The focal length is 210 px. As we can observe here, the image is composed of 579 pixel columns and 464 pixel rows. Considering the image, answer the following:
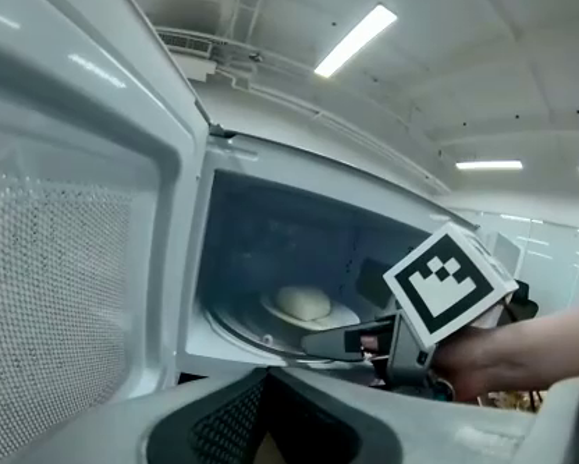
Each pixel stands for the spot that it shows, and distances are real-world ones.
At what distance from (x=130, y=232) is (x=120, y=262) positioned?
1.7 cm

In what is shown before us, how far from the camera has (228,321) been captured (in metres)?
0.245

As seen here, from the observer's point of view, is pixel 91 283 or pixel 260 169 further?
pixel 260 169

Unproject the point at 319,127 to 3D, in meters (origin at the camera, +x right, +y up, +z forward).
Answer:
(0.548, 1.885, 3.690)

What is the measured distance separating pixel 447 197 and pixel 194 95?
20.124 feet

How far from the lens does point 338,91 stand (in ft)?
10.882

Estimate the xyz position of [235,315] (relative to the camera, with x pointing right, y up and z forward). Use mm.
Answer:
(-74, -116, 270)

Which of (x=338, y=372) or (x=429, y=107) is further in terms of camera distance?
(x=429, y=107)

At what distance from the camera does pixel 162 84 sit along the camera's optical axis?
7.5 cm

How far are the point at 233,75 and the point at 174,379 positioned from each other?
3764 millimetres

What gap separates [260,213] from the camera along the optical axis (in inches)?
17.39

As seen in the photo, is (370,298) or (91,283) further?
(370,298)

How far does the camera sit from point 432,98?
3118 mm

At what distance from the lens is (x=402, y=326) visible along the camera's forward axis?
139 millimetres

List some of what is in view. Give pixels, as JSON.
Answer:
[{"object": "dish", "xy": [302, 305]}]

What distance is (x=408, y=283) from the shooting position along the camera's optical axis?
144mm

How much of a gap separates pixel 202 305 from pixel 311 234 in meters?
0.282

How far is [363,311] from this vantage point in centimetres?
36.5
